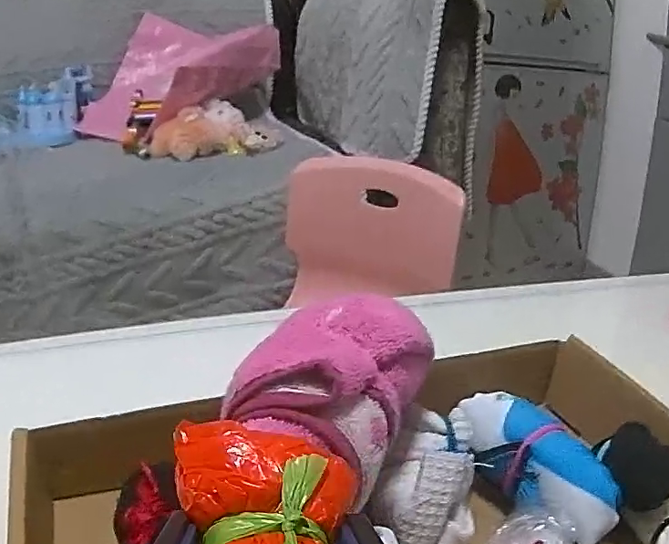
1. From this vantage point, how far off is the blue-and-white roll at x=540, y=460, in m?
0.297
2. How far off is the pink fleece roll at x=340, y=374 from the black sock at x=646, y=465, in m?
0.169
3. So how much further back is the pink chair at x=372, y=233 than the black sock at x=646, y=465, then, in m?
0.670
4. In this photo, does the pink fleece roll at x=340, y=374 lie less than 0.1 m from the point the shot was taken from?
no
